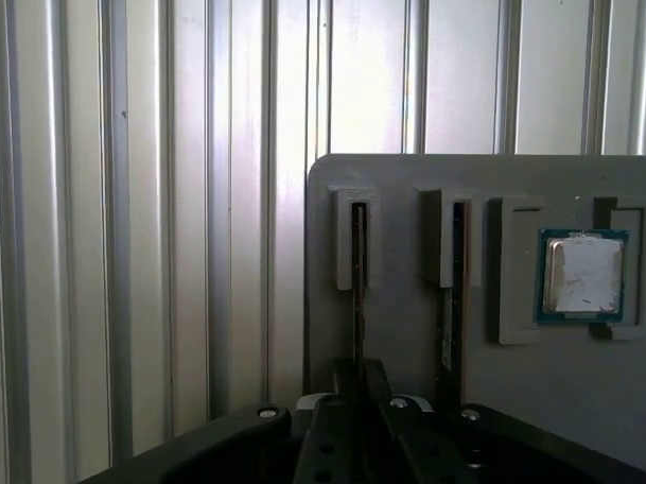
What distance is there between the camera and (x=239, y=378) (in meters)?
0.172

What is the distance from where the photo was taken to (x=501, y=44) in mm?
170

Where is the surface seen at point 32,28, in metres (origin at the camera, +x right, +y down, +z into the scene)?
(-0.110, -0.081, 0.158)

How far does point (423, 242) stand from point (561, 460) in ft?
0.301

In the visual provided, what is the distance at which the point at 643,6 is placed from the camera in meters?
0.174

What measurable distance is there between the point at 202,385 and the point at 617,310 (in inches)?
6.68

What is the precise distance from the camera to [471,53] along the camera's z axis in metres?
0.170

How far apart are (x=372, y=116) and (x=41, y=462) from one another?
0.194m

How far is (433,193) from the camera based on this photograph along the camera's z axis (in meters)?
0.153

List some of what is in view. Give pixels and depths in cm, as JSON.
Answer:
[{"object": "flat grey plastic holder", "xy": [402, 345], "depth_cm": 16.8}, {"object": "ribbed silver metal table", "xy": [149, 249], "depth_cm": 16.7}, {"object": "square processor chip", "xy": [582, 275], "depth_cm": 15.9}, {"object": "ram", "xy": [359, 286], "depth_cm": 15.8}]

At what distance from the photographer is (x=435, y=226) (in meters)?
0.150

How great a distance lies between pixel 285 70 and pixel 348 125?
33mm

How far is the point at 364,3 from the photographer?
16.6cm

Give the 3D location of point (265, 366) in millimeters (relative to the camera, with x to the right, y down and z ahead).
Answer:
(-24, 51, 173)

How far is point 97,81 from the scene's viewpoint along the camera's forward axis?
16.1 centimetres
